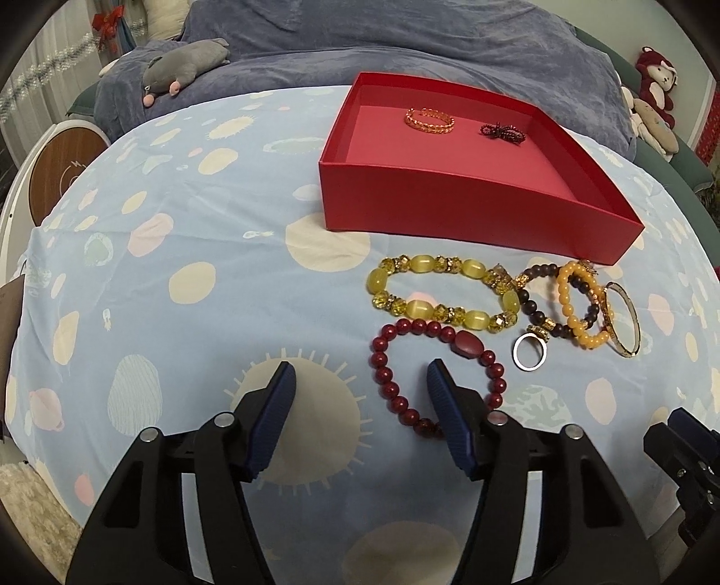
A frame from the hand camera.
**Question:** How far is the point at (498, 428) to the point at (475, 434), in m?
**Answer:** 0.008 m

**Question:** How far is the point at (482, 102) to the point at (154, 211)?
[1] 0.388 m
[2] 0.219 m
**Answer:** [1] 0.388 m

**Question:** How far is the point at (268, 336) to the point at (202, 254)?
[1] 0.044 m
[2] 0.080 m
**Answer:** [2] 0.080 m

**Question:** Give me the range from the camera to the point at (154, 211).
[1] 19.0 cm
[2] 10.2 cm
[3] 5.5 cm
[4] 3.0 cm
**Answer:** [1] 19.0 cm

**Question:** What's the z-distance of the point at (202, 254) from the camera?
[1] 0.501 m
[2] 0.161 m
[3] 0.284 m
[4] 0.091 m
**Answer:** [2] 0.161 m

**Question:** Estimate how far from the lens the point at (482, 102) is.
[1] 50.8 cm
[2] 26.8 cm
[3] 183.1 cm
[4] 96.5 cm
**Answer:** [2] 26.8 cm

